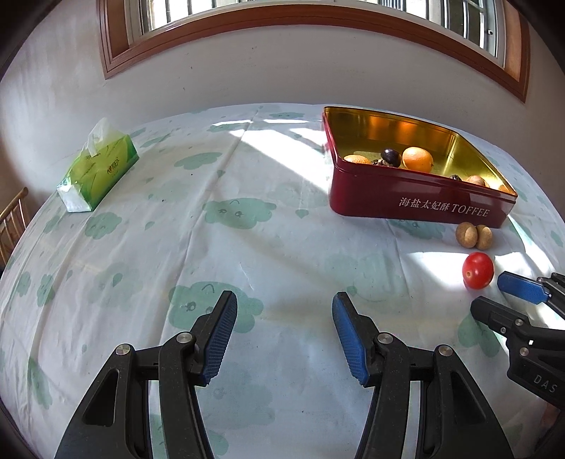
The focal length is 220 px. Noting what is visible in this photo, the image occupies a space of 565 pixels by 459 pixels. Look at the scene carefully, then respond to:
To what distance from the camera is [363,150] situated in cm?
26.7

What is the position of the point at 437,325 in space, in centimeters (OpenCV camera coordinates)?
(10.6, 6.0, 11.3)

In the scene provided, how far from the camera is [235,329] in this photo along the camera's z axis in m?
0.12

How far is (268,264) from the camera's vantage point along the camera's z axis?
6.06 inches

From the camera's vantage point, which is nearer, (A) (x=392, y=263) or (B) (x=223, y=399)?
(B) (x=223, y=399)

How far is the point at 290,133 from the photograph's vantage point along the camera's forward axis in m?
0.31

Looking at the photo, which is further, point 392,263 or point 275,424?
point 392,263

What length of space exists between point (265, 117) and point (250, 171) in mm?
210

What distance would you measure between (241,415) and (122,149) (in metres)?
0.37

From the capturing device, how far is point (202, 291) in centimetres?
14.1

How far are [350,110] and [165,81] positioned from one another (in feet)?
1.98

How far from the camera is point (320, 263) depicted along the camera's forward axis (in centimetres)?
15.4

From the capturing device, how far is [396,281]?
0.458 ft

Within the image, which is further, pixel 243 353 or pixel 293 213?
pixel 293 213

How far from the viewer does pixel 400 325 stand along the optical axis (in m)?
0.12

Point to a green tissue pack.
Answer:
(97, 170)

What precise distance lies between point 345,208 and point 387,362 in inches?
5.46

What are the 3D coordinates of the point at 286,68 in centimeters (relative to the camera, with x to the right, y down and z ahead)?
(0.8, -46.1, 45.6)
